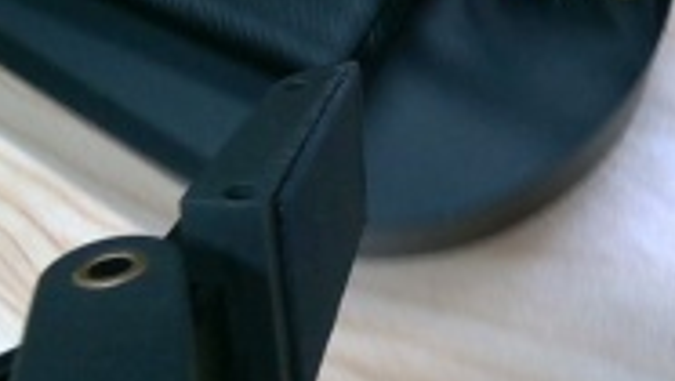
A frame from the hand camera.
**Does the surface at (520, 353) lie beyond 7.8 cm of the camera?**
Yes

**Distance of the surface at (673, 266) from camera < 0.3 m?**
Yes

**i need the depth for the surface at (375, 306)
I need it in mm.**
199

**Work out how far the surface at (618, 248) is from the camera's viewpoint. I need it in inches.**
7.5

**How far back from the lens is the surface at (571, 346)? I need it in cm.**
18.5

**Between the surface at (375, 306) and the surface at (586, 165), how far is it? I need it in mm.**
62

